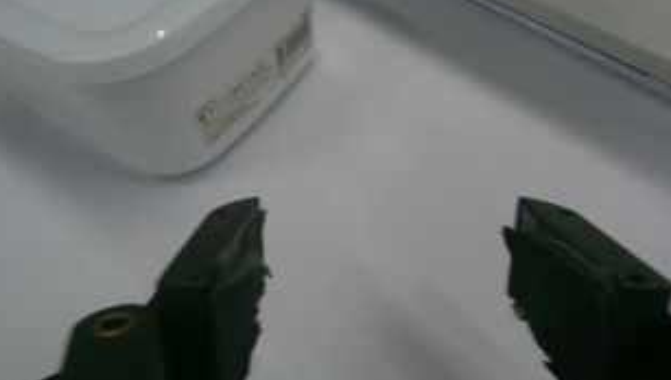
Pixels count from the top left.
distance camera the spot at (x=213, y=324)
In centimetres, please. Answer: approximately 6.8 cm
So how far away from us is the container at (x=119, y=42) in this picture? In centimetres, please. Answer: approximately 13.4 cm
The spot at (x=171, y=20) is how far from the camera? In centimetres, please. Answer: approximately 13.7 cm
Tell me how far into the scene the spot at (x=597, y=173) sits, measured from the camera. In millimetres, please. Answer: approximately 174 mm
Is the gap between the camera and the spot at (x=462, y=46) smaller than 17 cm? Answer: no
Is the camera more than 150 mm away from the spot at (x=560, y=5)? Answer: yes
